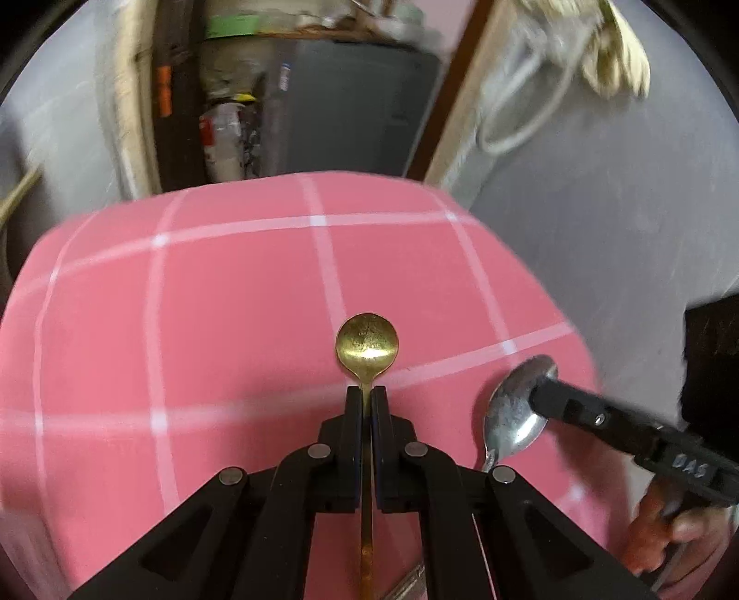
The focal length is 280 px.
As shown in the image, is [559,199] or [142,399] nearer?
[142,399]

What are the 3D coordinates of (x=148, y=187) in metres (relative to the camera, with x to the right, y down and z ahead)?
(-0.433, -0.270, 0.398)

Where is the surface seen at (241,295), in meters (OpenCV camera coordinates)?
(-0.067, -0.014, 0.144)

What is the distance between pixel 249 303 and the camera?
0.143 m

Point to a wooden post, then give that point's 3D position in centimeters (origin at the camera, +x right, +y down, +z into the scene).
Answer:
(462, 120), at (22.7, -47.0, 51.3)

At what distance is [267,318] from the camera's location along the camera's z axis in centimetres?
14.3

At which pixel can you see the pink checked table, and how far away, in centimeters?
(208, 323), 13.3 centimeters

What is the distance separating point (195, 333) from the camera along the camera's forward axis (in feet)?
0.423

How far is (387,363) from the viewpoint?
0.142 meters

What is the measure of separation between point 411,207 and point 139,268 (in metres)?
0.197

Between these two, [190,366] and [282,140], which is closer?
[190,366]

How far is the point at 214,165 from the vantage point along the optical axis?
109.7cm

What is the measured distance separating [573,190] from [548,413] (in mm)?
565

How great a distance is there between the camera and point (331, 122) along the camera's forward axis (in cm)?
74.6

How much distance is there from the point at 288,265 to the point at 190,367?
7.9cm

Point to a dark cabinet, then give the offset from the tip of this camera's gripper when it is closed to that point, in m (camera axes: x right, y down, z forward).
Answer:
[342, 106], offset (-0.071, -0.712, 0.575)

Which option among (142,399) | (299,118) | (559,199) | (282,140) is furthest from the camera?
(282,140)

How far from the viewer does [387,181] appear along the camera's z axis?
0.227 metres

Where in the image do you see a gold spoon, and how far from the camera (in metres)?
(367, 344), 0.141 metres

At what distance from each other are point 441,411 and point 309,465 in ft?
0.305

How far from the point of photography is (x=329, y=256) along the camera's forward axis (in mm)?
167

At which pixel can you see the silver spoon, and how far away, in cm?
[515,411], 12.9 cm
